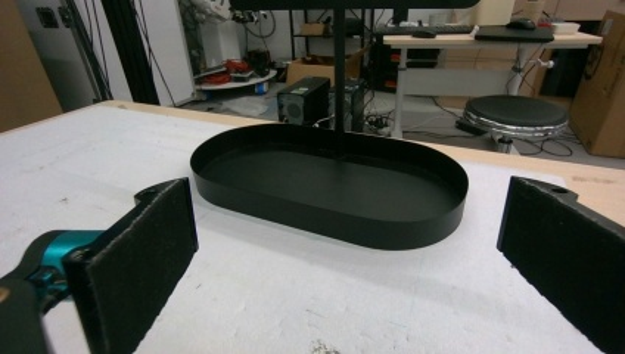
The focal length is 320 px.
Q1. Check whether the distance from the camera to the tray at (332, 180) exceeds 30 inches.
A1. no

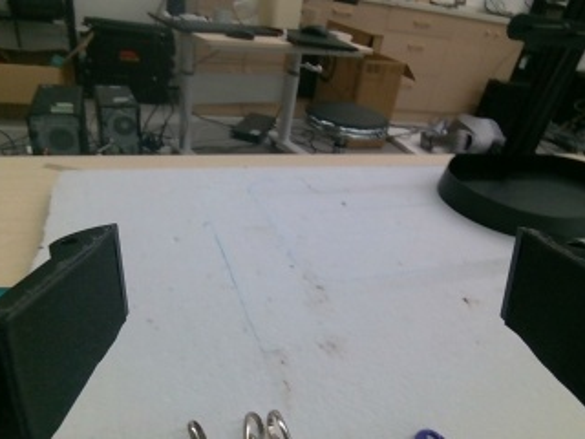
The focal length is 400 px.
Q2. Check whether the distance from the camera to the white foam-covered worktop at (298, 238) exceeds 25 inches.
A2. no

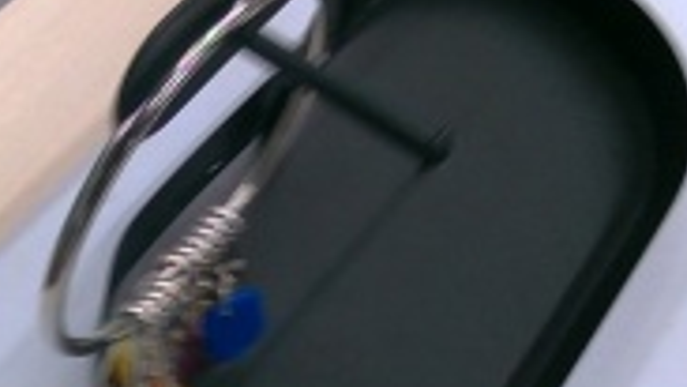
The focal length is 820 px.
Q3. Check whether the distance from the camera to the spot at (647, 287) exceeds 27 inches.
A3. no

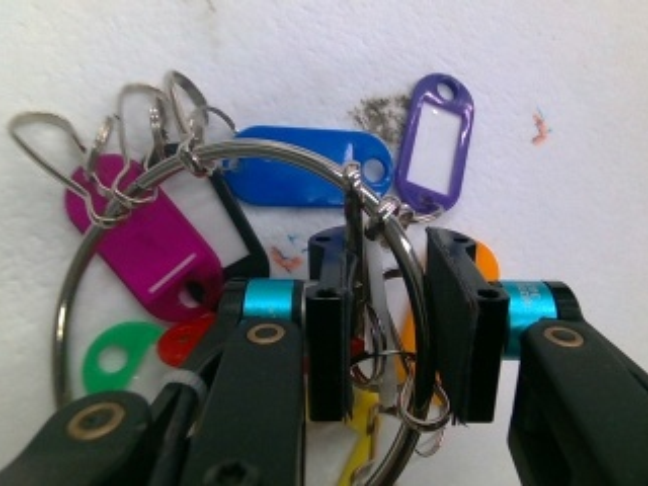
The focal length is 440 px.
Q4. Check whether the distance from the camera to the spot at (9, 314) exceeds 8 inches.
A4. no

